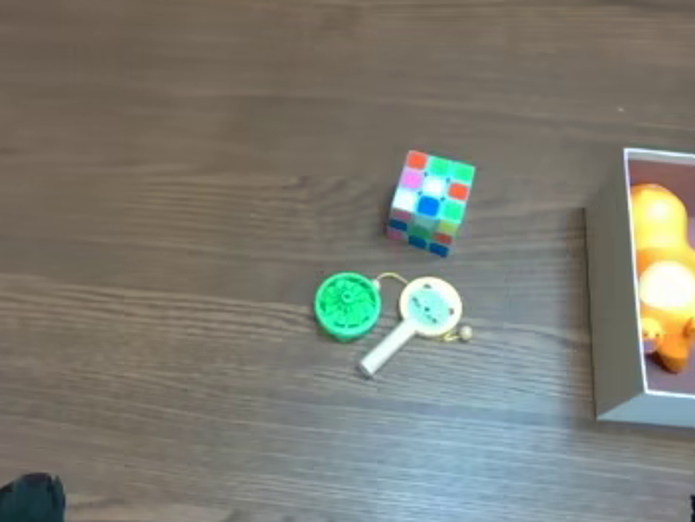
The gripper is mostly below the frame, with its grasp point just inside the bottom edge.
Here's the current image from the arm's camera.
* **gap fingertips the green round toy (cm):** 41.2
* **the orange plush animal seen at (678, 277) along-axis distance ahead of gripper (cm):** 35.5
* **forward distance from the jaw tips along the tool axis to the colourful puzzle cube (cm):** 42.3
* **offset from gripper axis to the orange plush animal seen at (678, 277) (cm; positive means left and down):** (-22.0, 13.4)
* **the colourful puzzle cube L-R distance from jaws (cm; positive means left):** -4.5
